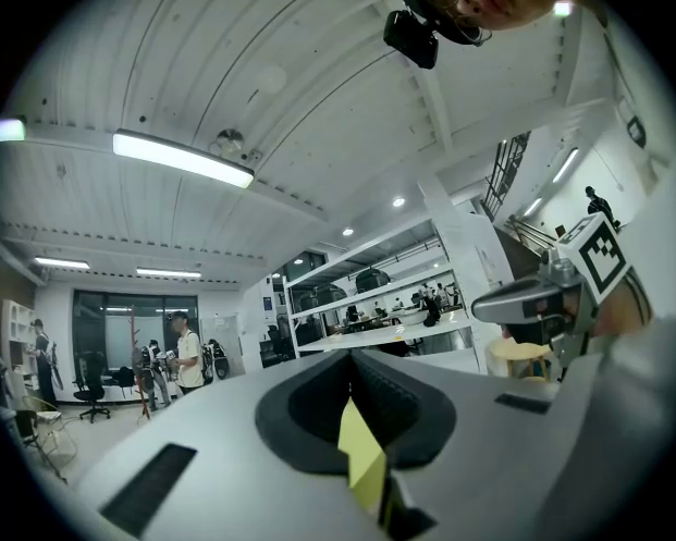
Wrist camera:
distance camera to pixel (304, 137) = 4.2ft.
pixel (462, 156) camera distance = 4.6ft.
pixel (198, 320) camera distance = 11.0ft.
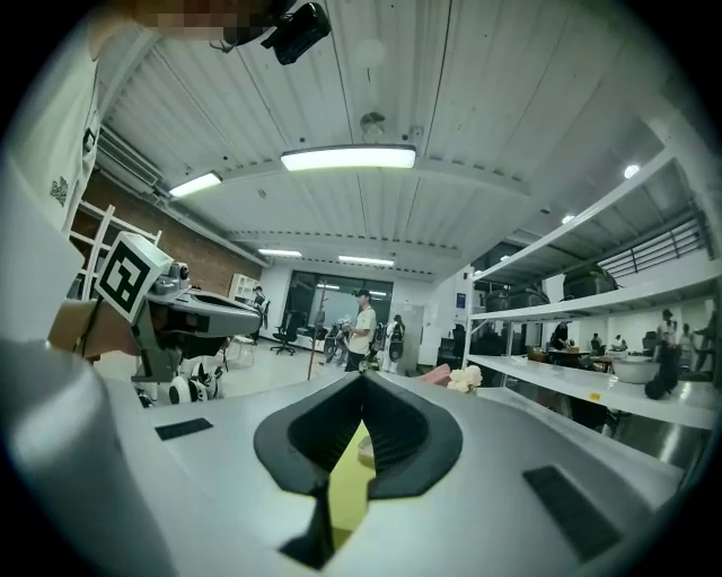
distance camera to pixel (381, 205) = 7.7ft.
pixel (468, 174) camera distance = 4.4ft.
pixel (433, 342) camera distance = 14.0ft.
